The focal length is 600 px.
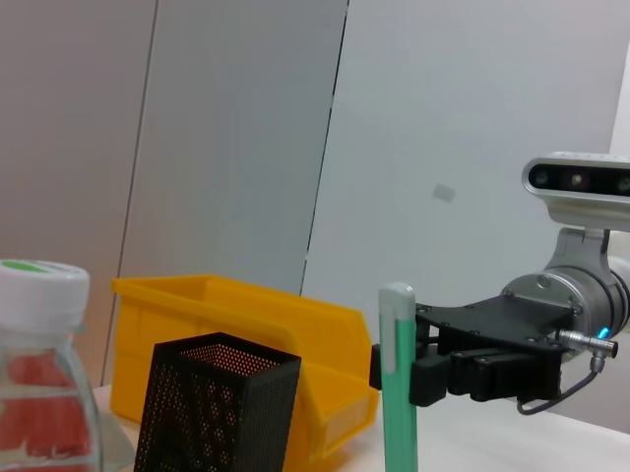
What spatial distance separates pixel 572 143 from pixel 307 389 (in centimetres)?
58.4

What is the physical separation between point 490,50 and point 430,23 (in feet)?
0.332

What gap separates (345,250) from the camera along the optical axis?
37.82 inches

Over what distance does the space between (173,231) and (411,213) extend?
0.393 meters

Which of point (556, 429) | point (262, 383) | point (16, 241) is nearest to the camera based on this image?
point (262, 383)

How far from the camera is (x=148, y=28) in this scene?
58.9 centimetres

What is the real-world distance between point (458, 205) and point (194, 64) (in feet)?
1.438

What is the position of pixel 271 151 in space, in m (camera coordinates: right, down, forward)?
(-0.052, -0.121, 0.831)

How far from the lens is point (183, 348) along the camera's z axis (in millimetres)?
408

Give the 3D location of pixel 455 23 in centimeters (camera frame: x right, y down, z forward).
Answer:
(21.6, -31.8, 89.0)

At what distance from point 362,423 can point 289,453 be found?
0.341 feet

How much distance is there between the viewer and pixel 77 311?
198 mm

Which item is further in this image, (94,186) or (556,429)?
(556,429)

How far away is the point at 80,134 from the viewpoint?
1.767ft

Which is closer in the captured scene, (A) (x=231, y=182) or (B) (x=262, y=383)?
(B) (x=262, y=383)

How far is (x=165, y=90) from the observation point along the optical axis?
2.051 ft

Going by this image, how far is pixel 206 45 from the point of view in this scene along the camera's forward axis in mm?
671

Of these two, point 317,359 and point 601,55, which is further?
point 601,55

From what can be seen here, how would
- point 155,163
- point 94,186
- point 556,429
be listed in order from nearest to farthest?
point 94,186
point 155,163
point 556,429

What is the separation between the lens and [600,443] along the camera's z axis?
69.3 cm

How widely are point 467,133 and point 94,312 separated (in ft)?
1.893

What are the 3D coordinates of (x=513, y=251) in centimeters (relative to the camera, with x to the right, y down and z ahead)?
(29.1, 1.8, 85.6)

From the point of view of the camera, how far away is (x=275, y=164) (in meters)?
0.848
